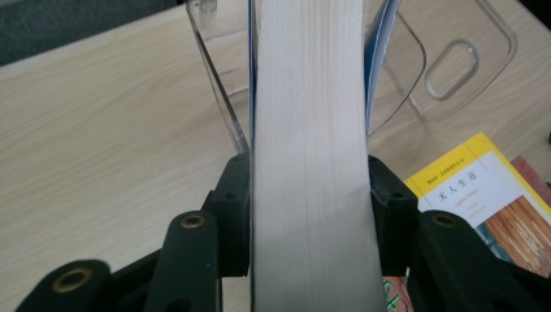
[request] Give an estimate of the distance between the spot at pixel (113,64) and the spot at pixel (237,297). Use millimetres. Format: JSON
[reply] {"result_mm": 319}
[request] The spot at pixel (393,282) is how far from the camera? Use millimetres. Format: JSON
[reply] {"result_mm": 245}
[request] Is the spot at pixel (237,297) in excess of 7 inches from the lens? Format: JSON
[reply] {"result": true}
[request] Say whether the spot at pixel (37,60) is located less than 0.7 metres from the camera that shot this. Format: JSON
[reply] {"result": true}
